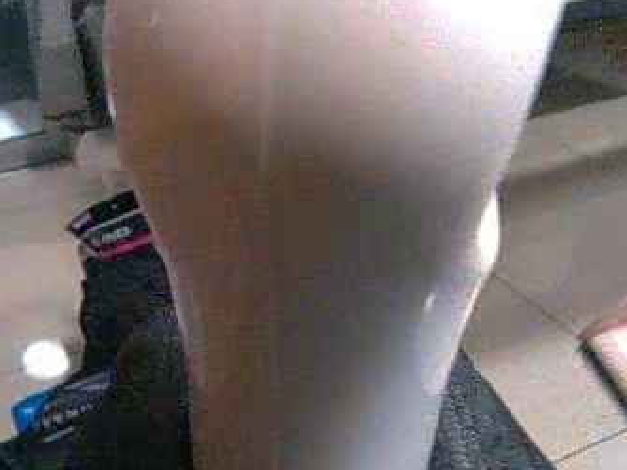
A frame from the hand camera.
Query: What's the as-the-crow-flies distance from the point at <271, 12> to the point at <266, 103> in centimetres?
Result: 0.7
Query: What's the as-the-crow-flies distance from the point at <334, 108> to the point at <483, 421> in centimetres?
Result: 3.2
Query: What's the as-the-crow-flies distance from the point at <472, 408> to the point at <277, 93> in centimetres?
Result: 3.4
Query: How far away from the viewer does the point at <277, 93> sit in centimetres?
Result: 5.8
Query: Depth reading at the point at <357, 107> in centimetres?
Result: 5.9
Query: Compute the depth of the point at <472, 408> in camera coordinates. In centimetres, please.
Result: 7.2
